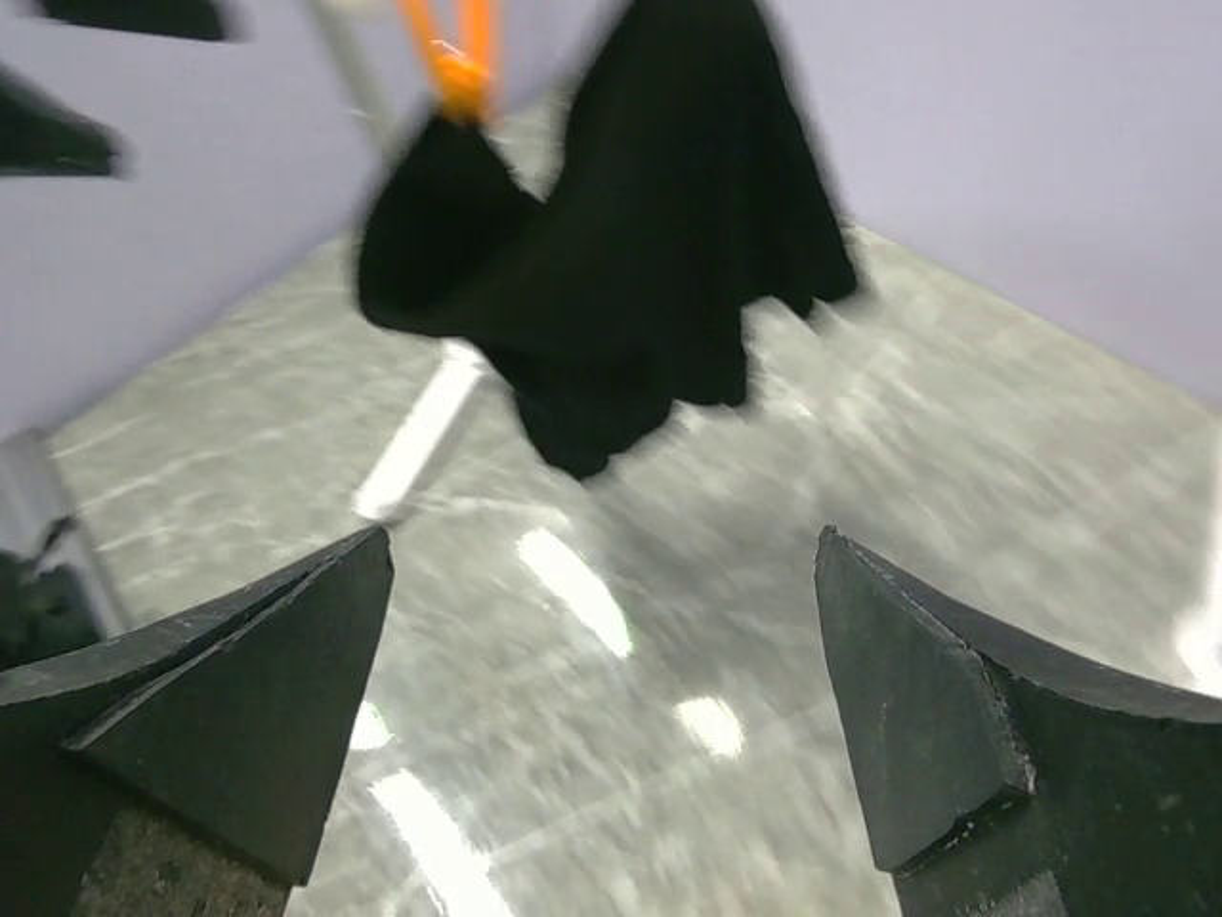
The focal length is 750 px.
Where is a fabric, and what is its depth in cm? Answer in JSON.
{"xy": [604, 295], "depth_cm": 29.5}
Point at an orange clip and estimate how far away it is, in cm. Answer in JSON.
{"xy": [461, 71], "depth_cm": 27.6}
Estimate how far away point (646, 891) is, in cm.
44.5
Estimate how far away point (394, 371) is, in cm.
70.7
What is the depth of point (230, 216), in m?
0.759
